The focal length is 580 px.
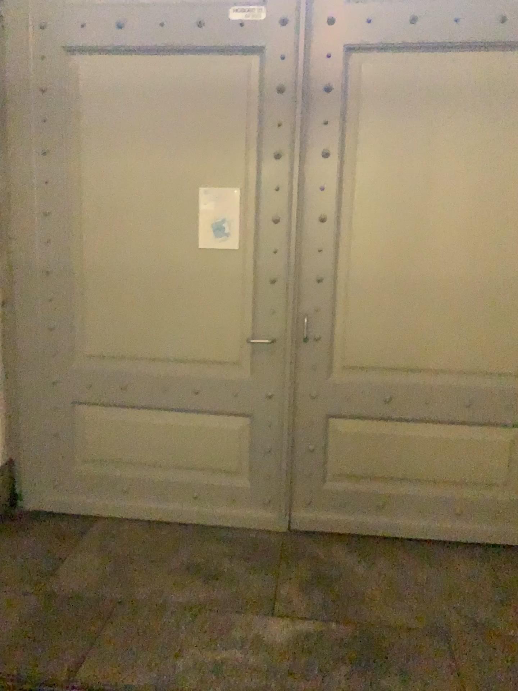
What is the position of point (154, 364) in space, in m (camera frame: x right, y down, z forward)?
(-0.56, 0.14, 3.10)

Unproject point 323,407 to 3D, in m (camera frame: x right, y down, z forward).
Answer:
(0.35, 0.37, 3.05)

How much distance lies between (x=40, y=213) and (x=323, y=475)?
2.04m

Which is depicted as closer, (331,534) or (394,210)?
(394,210)

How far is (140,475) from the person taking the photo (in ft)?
10.5

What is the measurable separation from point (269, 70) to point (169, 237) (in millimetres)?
951

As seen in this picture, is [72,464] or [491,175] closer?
[491,175]

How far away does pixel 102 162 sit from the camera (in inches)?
117

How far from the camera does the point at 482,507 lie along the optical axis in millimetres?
3039

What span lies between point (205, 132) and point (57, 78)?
81 cm

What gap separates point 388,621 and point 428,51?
2584 mm

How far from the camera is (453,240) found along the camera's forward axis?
9.41 feet

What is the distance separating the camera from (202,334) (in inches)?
120

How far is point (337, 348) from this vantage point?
9.85 feet

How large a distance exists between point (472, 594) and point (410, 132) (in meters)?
2.19

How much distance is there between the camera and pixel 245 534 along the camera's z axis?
3100 mm

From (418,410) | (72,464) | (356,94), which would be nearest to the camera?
(356,94)

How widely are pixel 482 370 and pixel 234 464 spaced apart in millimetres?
1383

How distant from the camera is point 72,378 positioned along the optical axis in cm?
317

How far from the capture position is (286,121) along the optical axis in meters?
2.84

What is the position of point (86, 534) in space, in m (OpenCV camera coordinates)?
(-0.92, 1.05, 3.10)

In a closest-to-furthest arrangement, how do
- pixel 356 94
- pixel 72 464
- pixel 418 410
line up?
pixel 356 94, pixel 418 410, pixel 72 464
